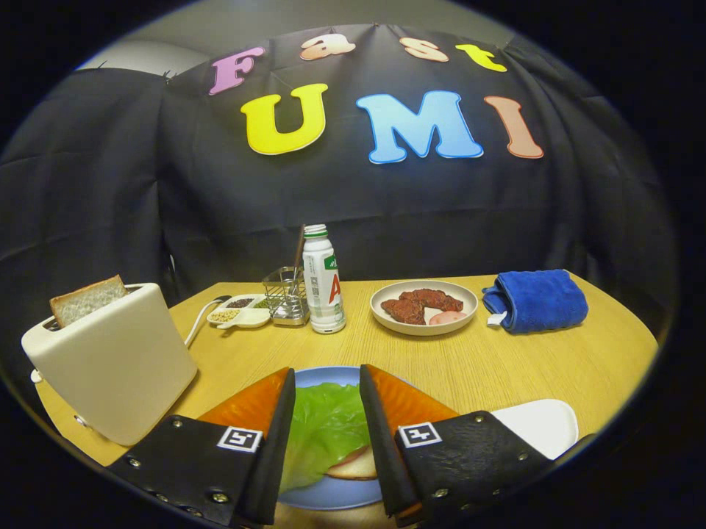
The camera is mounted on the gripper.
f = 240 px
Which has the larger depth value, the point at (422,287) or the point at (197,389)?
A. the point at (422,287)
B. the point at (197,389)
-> A. the point at (422,287)
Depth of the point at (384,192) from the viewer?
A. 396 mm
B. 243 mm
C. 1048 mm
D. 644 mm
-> D. 644 mm
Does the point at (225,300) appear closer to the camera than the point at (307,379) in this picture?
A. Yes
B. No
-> B. No
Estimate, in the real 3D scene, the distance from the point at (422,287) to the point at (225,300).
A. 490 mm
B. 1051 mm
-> A. 490 mm
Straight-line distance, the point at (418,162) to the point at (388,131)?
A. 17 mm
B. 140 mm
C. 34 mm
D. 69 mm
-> B. 140 mm
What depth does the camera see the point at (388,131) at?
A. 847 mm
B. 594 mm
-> B. 594 mm
